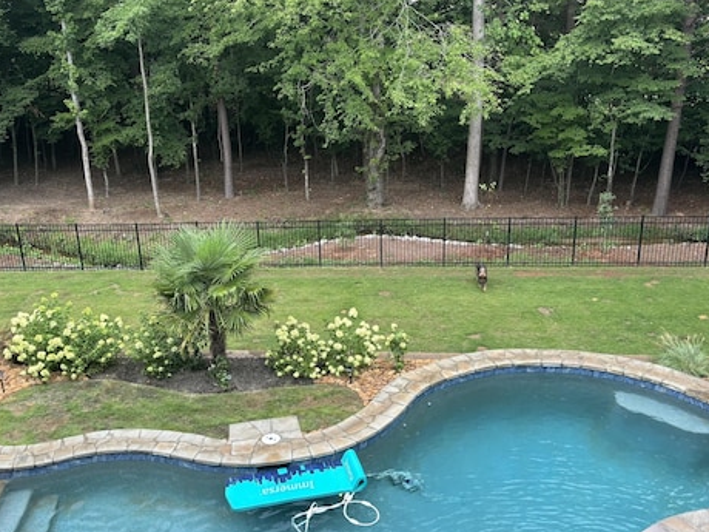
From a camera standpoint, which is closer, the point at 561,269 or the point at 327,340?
the point at 327,340

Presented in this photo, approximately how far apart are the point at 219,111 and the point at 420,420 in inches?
664

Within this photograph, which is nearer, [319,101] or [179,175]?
[319,101]

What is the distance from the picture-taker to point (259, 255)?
835 centimetres

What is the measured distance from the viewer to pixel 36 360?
8831 mm

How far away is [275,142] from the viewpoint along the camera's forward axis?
30321mm

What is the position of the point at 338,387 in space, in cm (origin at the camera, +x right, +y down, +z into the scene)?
(-24, 169, 881)

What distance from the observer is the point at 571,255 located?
15570mm

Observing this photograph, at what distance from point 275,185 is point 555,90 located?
11.0 metres

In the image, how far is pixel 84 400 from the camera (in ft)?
27.2

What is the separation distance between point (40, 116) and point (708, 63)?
918 inches

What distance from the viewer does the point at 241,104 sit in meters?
25.6

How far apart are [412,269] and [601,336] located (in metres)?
4.60

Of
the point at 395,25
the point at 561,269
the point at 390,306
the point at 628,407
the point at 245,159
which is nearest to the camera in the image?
the point at 628,407

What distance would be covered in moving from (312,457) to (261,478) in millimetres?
687

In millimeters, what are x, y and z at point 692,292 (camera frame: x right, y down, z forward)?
(6417, 496, 12617)

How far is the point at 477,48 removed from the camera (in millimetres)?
16633

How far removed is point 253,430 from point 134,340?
281 centimetres

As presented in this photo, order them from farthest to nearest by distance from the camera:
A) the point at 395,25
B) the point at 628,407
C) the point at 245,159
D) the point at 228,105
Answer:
the point at 245,159
the point at 228,105
the point at 395,25
the point at 628,407

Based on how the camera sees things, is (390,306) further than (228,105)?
No

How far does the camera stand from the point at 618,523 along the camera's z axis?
22.4 feet

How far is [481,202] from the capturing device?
22.1m

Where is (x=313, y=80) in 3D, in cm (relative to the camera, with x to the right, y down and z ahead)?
(-115, -514, 1747)
